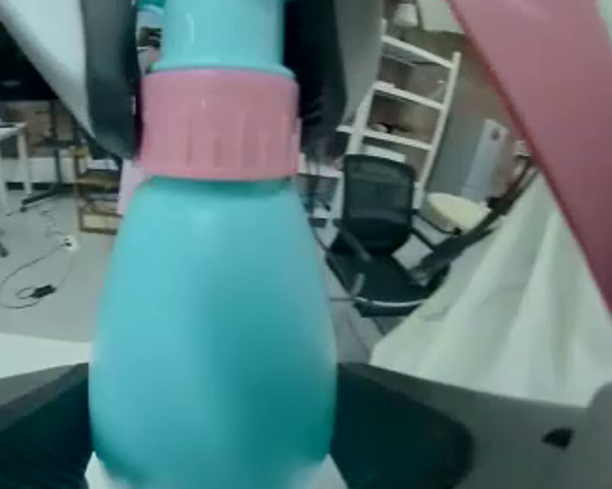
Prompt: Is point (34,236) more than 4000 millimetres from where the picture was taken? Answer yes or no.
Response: No

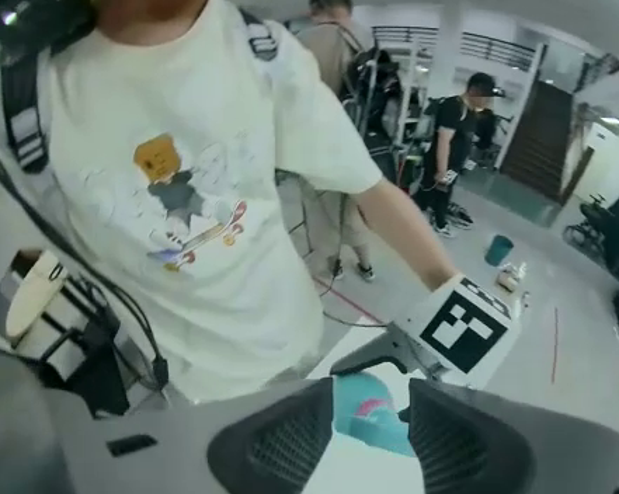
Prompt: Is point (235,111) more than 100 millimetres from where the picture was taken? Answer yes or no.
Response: Yes

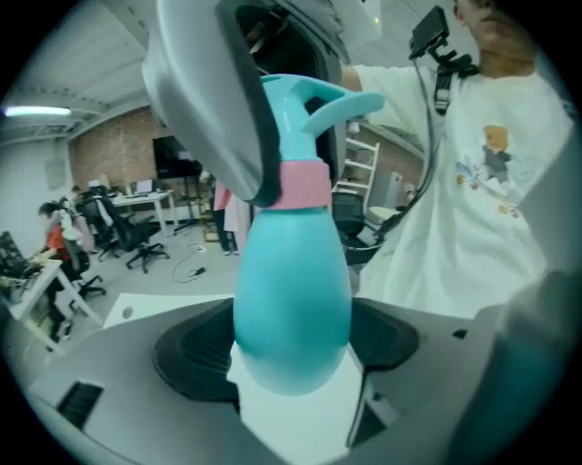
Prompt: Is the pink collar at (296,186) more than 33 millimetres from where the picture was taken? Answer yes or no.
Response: Yes

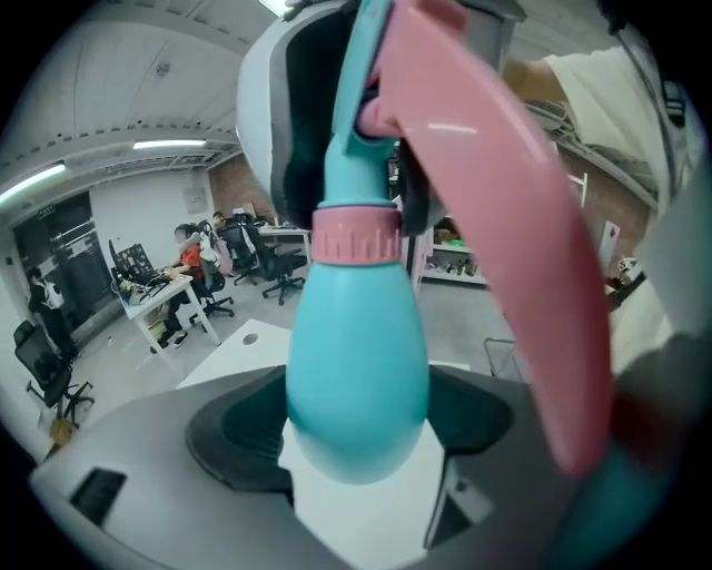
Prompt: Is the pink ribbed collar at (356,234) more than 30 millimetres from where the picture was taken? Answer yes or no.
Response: Yes

